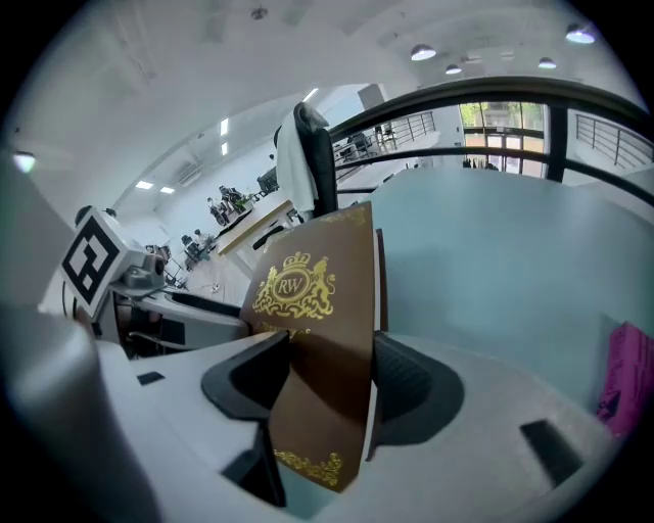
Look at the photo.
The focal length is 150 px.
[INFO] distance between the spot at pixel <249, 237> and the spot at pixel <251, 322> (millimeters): 878
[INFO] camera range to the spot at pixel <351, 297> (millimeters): 111
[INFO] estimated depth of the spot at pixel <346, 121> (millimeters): 630
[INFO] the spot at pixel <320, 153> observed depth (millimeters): 541
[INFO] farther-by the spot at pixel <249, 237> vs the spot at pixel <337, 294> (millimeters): 769
